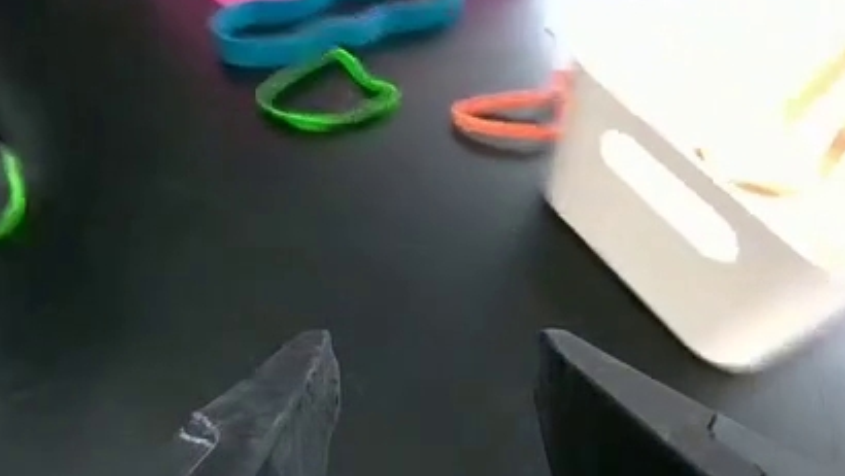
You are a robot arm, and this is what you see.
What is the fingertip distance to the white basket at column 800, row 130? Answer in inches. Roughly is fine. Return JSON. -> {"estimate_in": 12}
